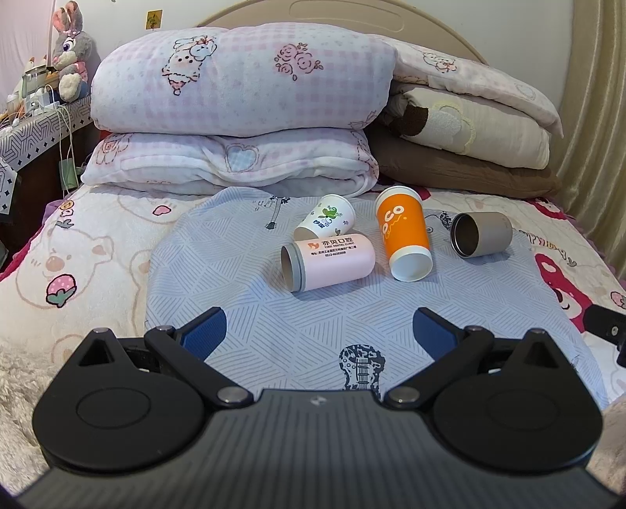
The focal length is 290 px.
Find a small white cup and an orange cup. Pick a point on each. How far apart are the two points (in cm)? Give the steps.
Small white cup: at (331, 218), depth ~ 41.6 cm
Orange cup: at (398, 204), depth ~ 42.8 cm
Difference in the image plane ~ 10.6 cm
Depth difference = 42.8 - 41.6 = 1.2 cm
Distance = sqrt(difference in the image plane**2 + depth difference**2) = sqrt(10.6**2 + 1.2**2) = 10.7 cm
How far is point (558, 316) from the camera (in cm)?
35.3
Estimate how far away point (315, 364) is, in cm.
28.5
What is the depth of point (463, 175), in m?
0.68
